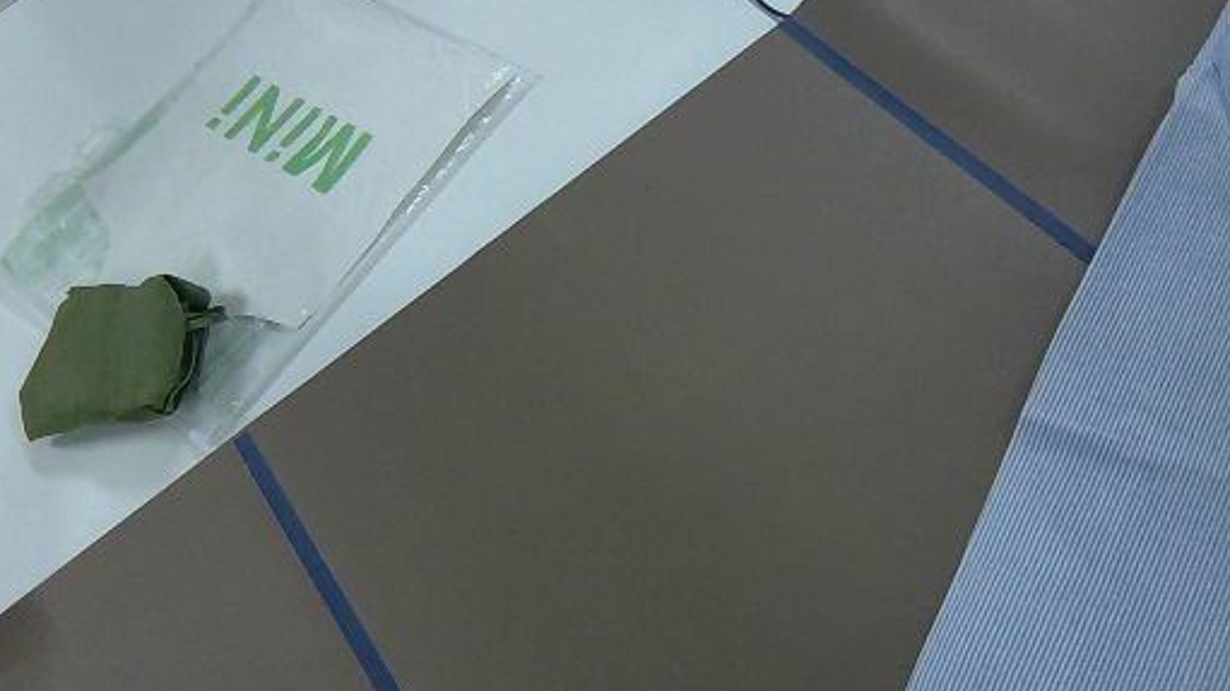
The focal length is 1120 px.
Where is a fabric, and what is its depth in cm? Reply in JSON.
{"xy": [121, 352], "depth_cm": 79.1}
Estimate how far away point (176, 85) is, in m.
0.942
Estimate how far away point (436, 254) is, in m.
0.796
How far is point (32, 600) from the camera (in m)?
0.603
